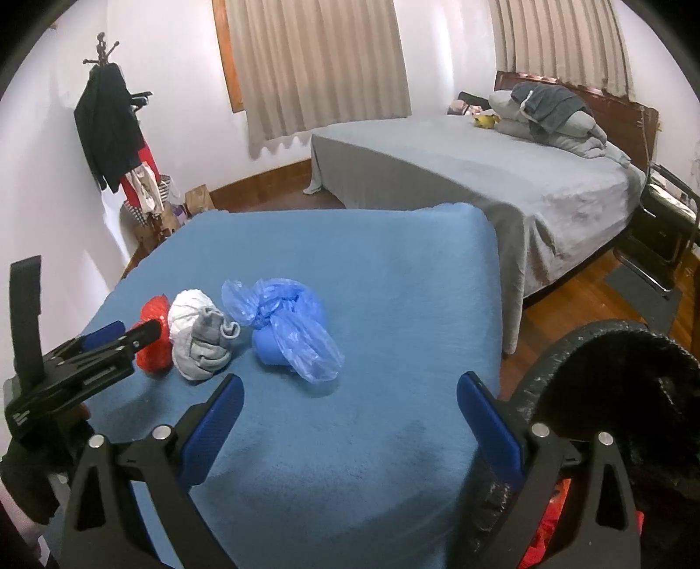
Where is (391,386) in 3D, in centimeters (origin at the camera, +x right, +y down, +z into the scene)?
(2.9, 6.2, 18.2)

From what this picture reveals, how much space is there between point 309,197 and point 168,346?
74.26 inches

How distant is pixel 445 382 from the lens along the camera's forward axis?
0.176 m

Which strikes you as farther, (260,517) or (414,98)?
(414,98)

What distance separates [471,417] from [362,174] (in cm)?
129.4

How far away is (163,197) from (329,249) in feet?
5.987

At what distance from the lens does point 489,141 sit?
1019mm

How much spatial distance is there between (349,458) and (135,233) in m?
2.127

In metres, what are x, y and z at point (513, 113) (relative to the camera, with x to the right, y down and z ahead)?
(1.007, -1.140, 1.131)

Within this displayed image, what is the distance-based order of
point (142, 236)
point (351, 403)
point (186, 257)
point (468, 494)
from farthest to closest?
1. point (142, 236)
2. point (186, 257)
3. point (351, 403)
4. point (468, 494)

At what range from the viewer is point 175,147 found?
1674 millimetres

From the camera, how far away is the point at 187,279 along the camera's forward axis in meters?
0.335

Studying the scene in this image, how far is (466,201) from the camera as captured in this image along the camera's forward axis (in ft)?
2.104

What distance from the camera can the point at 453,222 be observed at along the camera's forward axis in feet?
1.131

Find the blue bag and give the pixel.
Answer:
(289, 333)

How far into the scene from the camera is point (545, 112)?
0.884 m

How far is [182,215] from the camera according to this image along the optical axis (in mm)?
1909
